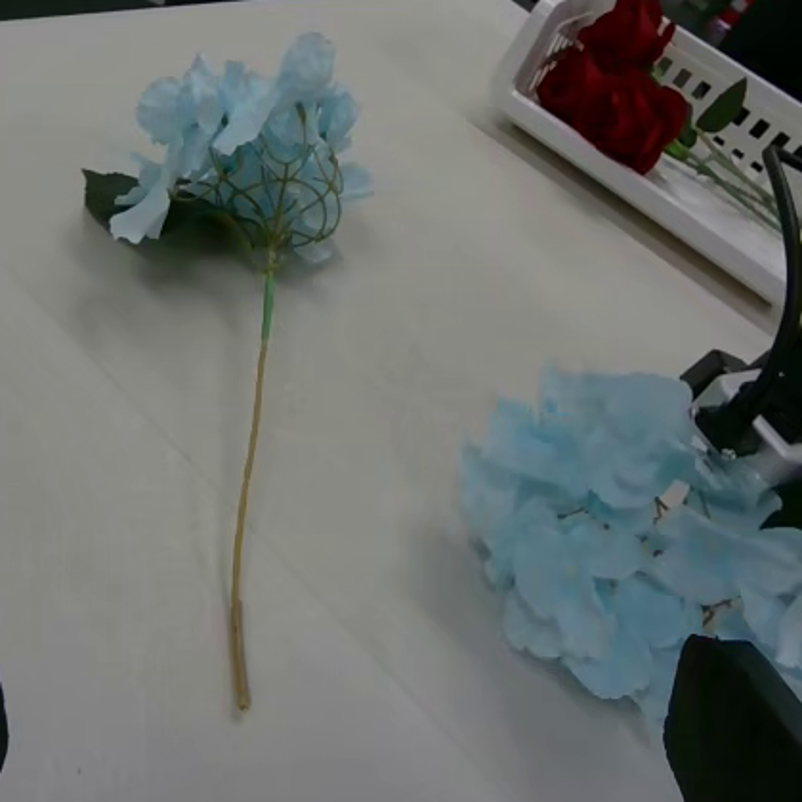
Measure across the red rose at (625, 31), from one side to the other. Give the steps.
Physical size ~ 6.7 cm
Edges: (610, 12), (652, 64)
Size in pixels = sqrt((652 - 610)**2 + (64 - 12)**2) = 67 px
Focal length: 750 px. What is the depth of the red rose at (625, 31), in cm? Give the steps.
Depth = focal length * physical size / size in pixels = 750 * 6.7 / 67 = 75.0 cm
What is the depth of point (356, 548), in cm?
32.8
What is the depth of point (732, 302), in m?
0.645
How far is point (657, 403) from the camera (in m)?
0.298
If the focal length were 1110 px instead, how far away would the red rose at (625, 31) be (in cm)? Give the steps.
Depth = focal length * physical size / size in pixels = 1110 * 6.7 / 67 = 111.0 cm
